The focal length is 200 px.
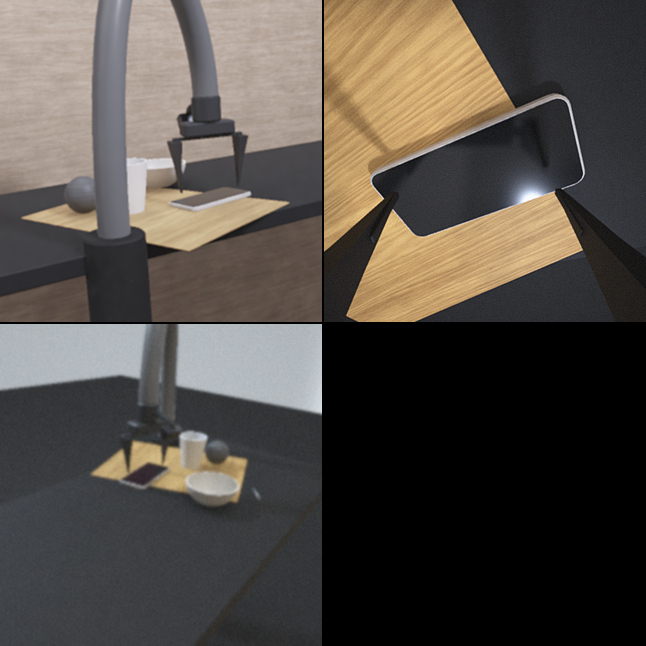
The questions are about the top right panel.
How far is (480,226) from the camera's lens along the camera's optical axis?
17.6 centimetres

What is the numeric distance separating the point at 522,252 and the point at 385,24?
0.208 m

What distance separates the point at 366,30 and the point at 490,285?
246 millimetres

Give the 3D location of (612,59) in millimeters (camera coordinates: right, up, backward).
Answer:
(77, 61, -118)

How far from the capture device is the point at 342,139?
133 mm

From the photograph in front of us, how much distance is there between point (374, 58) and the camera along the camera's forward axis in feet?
0.367

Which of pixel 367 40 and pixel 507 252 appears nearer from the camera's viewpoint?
pixel 367 40

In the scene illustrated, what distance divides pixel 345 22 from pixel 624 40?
15.6 cm

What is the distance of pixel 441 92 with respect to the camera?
0.122 m

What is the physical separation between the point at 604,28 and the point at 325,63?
0.527 ft

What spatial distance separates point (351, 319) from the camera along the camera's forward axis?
1591 millimetres

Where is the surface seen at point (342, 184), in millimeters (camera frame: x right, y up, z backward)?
(-110, -19, -150)

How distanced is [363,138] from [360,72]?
42mm

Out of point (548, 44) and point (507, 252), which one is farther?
point (507, 252)

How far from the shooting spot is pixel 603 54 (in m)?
0.117

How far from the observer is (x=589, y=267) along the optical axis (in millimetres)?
1397

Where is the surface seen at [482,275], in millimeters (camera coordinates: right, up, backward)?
(-3, -123, -209)

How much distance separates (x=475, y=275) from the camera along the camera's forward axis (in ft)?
0.683

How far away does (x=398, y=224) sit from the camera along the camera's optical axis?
0.170 metres

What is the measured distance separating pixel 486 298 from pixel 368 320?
5.112 ft
